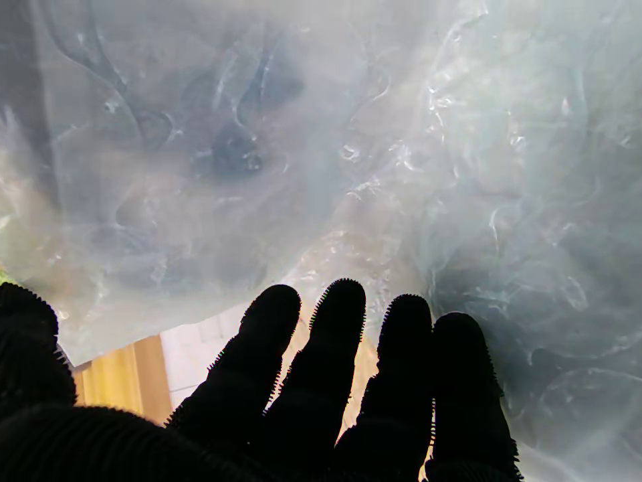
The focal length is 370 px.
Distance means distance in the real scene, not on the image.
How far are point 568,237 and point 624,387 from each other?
38 millimetres

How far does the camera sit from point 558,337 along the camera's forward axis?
4.10 inches

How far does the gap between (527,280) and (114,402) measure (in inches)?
16.99

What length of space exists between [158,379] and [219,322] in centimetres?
9.9

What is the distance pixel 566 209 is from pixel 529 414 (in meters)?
0.058

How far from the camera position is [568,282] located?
10.2 cm

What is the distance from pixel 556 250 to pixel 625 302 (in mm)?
19

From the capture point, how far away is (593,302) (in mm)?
98

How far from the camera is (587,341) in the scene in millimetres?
100

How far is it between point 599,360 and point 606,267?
2.3 cm

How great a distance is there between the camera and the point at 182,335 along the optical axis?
444 mm

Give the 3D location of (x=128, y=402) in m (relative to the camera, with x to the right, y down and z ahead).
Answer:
(-0.220, 0.184, 0.386)

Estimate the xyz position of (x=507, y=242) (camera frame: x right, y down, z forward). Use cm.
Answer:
(5.3, 0.1, 11.3)

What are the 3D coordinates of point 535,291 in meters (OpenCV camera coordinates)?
(0.058, 0.014, 0.108)

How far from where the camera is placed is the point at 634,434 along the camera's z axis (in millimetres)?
92

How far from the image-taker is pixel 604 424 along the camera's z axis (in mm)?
97

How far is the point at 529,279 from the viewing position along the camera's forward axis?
0.357 feet

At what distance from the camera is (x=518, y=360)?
0.112m
